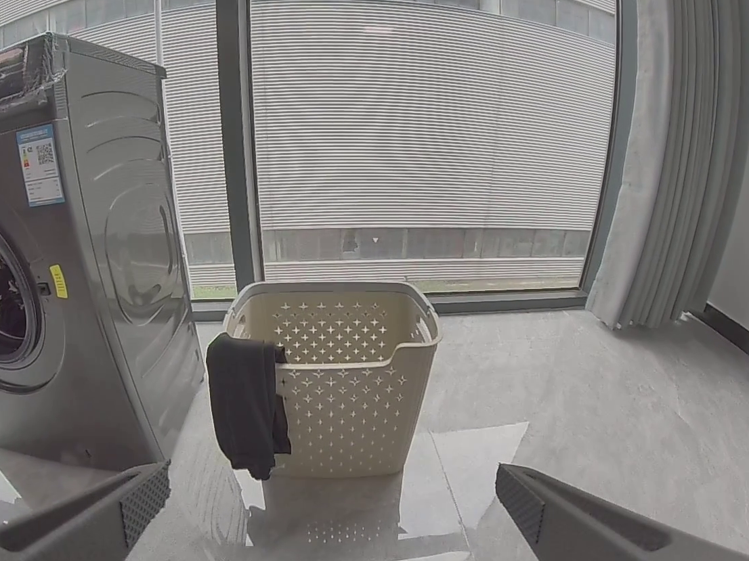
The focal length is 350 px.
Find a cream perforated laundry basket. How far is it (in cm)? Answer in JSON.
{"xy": [360, 344], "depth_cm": 81.3}
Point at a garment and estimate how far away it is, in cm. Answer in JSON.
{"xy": [248, 409], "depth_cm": 52.7}
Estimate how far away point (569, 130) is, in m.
1.12
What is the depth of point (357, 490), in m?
0.66
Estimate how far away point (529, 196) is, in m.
1.24
